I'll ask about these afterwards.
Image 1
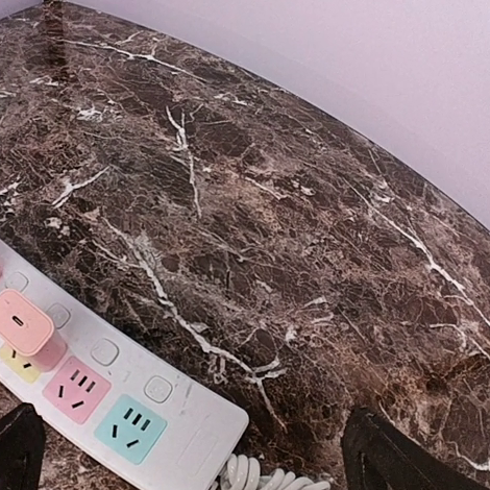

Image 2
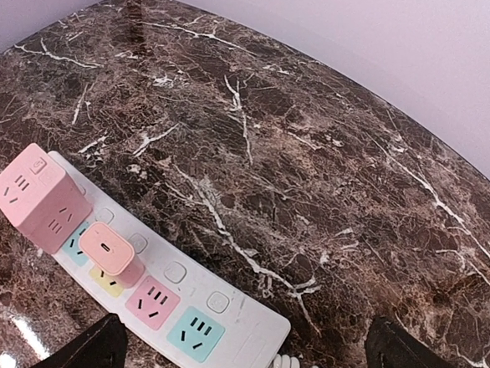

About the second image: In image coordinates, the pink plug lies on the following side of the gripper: left.
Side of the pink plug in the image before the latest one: left.
